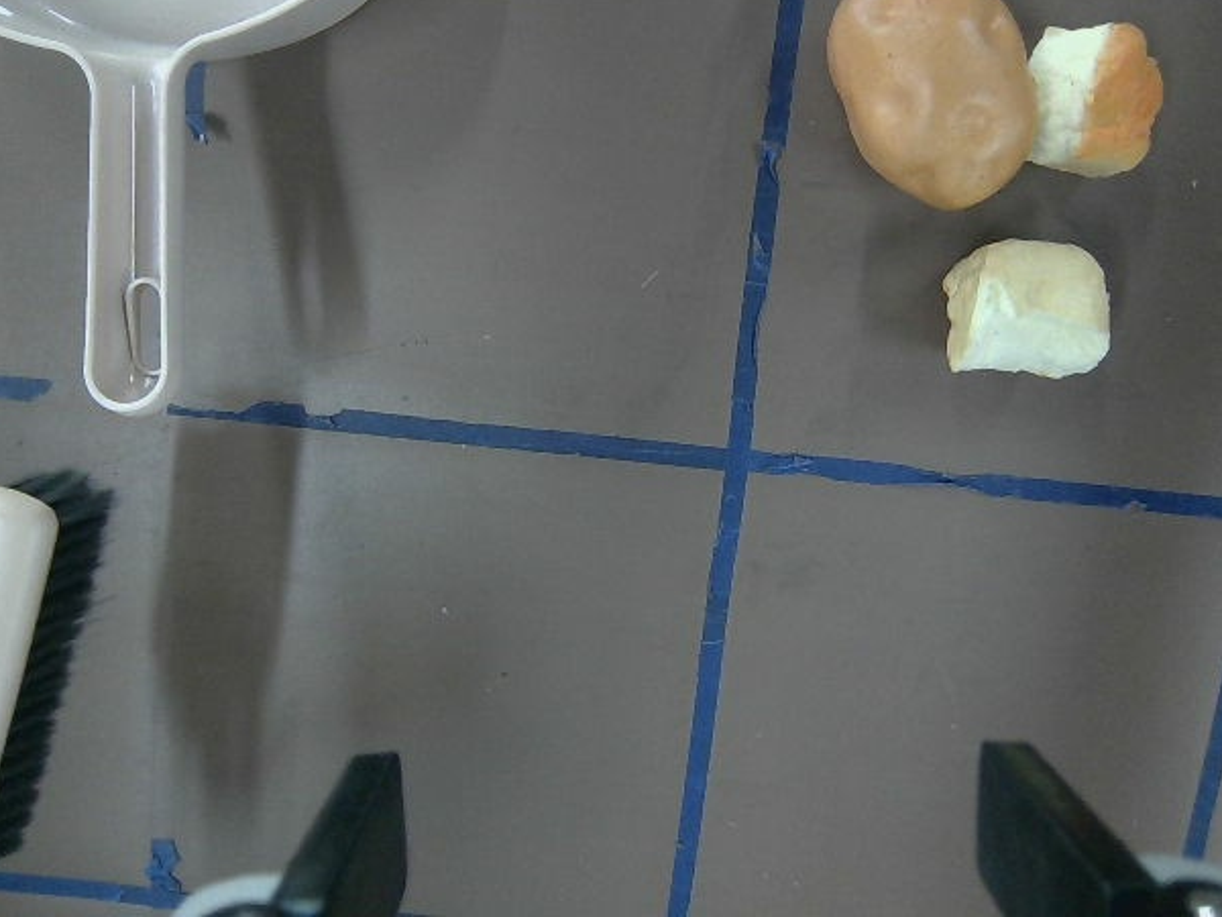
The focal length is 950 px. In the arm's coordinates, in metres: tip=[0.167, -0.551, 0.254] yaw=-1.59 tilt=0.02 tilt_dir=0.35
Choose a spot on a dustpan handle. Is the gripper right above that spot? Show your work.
Dustpan handle: at (135, 127)
Going straight down, the gripper lands at: (647, 506)
Gap right in the image ≈ -0.181 m
Gap up in the image ≈ 0.153 m
Image right, in the arm's axes = (cos(yaw), sin(yaw)) = (cos(-1.59), sin(-1.59)) = (-0.019, -1.000)
Image up, in the arm's axes = (-sin(yaw), cos(yaw)) = (1.000, -0.019)
Move = gap right × image right + gap up × image up = -0.181 × (-0.019, -1.000) + 0.153 × (1.000, -0.019) = (0.156, 0.178) m
Goal = tip + move = (0.167, -0.551) + (0.156, 0.178) = (0.323, -0.373) m
Length of the move = √(0.156² + 0.178²) = 0.237 m
Lined up (within 0.02 m)? 0.237 ≥ 0.02, so no
